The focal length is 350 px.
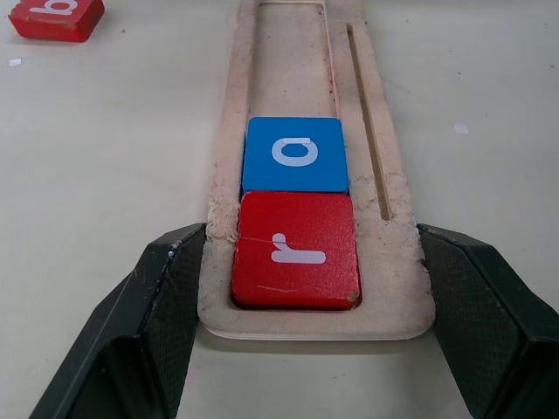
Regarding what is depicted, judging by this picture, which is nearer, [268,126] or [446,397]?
[446,397]

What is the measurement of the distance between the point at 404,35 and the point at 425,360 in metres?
0.136

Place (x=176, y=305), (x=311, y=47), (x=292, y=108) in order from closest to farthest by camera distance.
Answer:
(x=176, y=305)
(x=292, y=108)
(x=311, y=47)

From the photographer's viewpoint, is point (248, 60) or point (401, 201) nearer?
point (401, 201)

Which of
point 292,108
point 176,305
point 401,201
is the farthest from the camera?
point 292,108

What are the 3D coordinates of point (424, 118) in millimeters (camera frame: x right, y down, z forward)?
(53, -34, 125)

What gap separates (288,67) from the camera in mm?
140

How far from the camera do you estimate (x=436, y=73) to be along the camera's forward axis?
0.456ft

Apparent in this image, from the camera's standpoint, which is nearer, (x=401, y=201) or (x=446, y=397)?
(x=446, y=397)

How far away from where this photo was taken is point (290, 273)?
8.6cm

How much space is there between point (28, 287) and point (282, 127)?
0.282 ft

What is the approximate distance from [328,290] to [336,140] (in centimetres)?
4.8

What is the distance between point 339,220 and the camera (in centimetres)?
9.3

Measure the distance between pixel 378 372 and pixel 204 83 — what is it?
4.70 inches

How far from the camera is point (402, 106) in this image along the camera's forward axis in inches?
5.05

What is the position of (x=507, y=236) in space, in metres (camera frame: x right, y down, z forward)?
(0.066, 0.007, 0.099)

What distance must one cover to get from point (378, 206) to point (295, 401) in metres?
0.057

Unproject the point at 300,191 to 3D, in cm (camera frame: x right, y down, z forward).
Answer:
(0.6, -0.5, 9.7)

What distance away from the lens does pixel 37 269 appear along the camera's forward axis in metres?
0.097

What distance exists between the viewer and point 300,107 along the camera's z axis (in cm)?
12.7

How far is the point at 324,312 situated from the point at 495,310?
0.119 ft

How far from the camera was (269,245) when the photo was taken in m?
0.089

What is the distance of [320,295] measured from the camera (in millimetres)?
83
